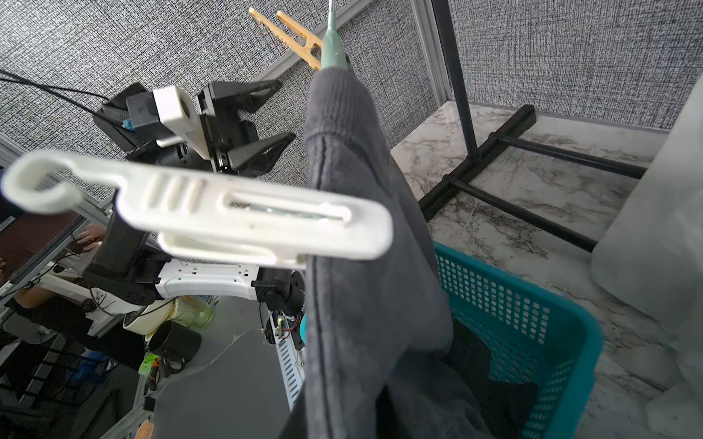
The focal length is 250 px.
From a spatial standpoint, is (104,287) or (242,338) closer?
(104,287)

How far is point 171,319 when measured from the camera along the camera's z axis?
2.299 ft

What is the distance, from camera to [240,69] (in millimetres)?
636

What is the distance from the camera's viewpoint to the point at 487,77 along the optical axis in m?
0.76

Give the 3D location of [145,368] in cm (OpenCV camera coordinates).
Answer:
(-62.1, 41.9, 74.9)

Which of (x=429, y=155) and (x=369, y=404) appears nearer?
(x=369, y=404)

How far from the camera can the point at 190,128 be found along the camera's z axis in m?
0.24

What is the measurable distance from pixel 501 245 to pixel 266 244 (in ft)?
1.75

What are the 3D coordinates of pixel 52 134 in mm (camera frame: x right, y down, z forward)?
(-659, -174, 532)

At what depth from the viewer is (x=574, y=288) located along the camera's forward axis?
400 mm

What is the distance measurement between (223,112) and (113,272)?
15.04 inches

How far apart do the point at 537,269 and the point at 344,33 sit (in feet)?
2.38

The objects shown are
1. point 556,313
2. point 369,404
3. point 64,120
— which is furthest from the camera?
point 64,120

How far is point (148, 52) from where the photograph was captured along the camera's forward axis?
1.789ft

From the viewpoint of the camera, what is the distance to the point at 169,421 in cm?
60.7

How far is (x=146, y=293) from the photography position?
0.47 m

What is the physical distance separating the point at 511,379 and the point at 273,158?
433mm
